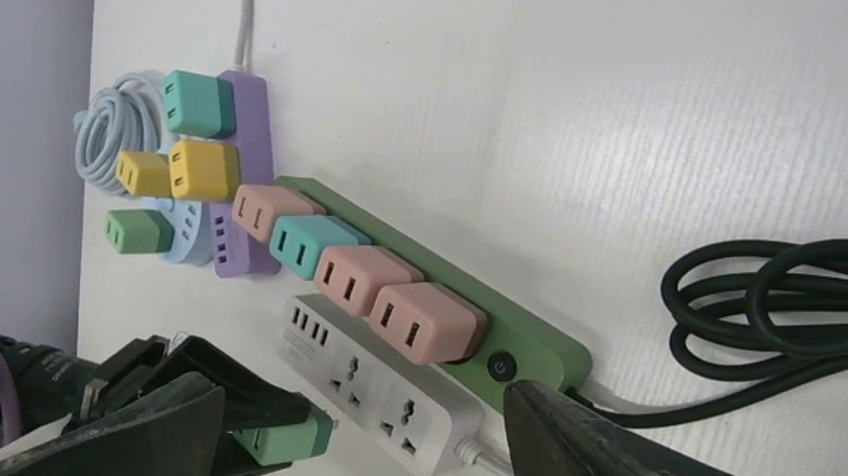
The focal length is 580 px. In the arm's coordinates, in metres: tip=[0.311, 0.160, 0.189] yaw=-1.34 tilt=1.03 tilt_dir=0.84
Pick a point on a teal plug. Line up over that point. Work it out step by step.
Teal plug: at (199, 101)
Where the gripper would land: (623, 325)
Gap right in the picture ≈ -0.280 m
Gap up in the picture ≈ 0.143 m
Picture right, in the arm's axes = (cos(yaw), sin(yaw)) = (cos(-1.34), sin(-1.34)) = (0.229, -0.973)
Picture up, in the arm's axes = (-sin(yaw), cos(yaw)) = (0.973, 0.229)
Move = gap right * picture right + gap up * picture up = -0.280 * (0.229, -0.973) + 0.143 * (0.973, 0.229) = (0.075, 0.305) m
Target = tip + move = (0.311, 0.160) + (0.075, 0.305) = (0.386, 0.465) m
Distance to move = sqrt(0.075^2 + 0.305^2) = 0.314 m
Lined up already (within 0.02 m)? 0.314 >= 0.02, so no
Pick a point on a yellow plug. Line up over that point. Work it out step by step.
Yellow plug: at (204, 167)
Where the gripper would land: (623, 325)
Gap right in the picture ≈ -0.275 m
Gap up in the picture ≈ 0.096 m
Picture right, in the arm's axes = (cos(yaw), sin(yaw)) = (cos(-1.34), sin(-1.34)) = (0.229, -0.973)
Picture up, in the arm's axes = (-sin(yaw), cos(yaw)) = (0.973, 0.229)
Move = gap right * picture right + gap up * picture up = -0.275 * (0.229, -0.973) + 0.096 * (0.973, 0.229) = (0.030, 0.290) m
Target = tip + move = (0.311, 0.160) + (0.030, 0.290) = (0.341, 0.450) m
Distance to move = sqrt(0.030^2 + 0.290^2) = 0.292 m
Lined up already (within 0.02 m)? 0.292 >= 0.02, so no
